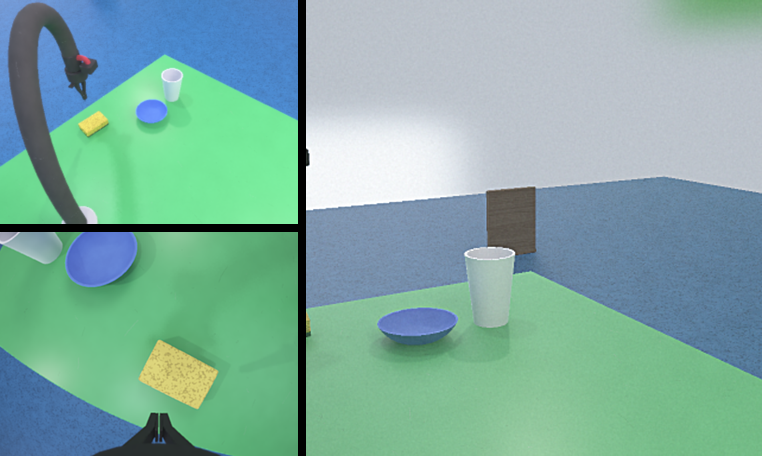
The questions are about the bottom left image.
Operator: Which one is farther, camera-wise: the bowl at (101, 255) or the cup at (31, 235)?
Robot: I'd go with the bowl.
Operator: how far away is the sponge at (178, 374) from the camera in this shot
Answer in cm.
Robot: 20.6 centimetres, roughly.
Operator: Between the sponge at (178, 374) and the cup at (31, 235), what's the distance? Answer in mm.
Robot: 272 millimetres or so.
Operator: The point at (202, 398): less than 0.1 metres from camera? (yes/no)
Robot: no
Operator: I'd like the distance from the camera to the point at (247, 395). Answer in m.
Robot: It's 0.223 metres away.
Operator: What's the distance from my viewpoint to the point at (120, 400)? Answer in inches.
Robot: Close to 9.3 inches.
